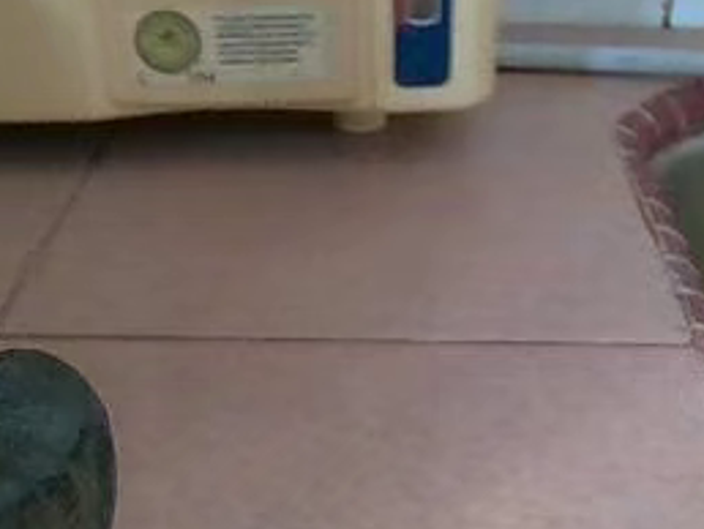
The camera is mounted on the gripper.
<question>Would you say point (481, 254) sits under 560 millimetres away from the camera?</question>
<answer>Yes.</answer>
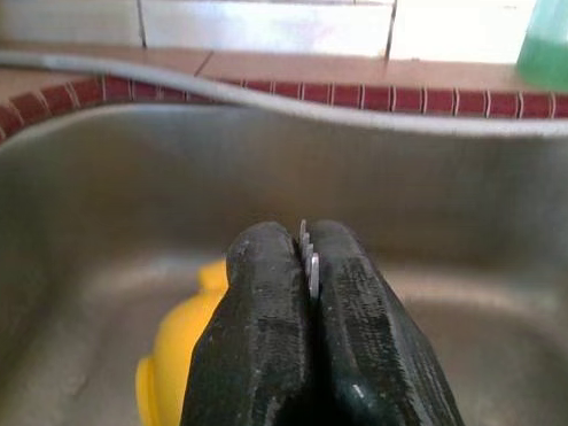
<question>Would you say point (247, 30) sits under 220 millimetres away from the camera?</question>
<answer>No.</answer>
